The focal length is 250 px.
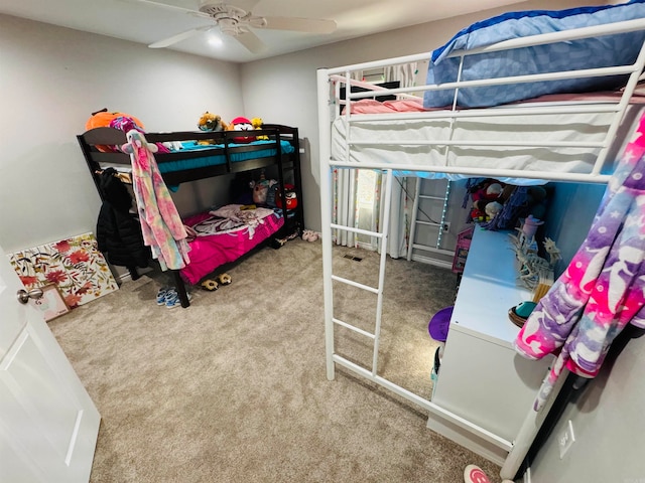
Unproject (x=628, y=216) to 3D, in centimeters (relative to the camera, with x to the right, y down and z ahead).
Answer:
(78, -6, 64)

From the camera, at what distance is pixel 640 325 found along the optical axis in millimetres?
643

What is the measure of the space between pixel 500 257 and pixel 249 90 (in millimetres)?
3730

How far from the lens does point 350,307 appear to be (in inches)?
93.5

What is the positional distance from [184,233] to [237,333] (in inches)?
37.6

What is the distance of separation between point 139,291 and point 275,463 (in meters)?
2.30

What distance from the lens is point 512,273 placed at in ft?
5.17

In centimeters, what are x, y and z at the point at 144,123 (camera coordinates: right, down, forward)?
(-197, -131, 278)

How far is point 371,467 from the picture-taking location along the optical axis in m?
1.24

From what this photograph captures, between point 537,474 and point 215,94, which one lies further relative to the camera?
point 215,94

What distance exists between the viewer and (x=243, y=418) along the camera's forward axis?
148 cm

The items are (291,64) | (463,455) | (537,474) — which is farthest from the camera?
(291,64)

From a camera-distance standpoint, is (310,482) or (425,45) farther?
(425,45)

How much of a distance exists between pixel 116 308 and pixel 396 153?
2.87m

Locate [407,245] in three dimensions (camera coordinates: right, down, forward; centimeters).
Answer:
(106, 4, 313)

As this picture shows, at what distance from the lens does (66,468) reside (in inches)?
42.9

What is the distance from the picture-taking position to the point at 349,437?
137cm

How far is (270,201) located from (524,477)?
11.4ft

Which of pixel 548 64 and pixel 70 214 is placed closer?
pixel 548 64

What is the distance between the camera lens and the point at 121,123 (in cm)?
189

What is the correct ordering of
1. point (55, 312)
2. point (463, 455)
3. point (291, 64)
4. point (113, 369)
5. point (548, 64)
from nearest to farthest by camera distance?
point (548, 64)
point (463, 455)
point (113, 369)
point (55, 312)
point (291, 64)

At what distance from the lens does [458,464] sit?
125 centimetres

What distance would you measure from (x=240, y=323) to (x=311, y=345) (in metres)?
0.69
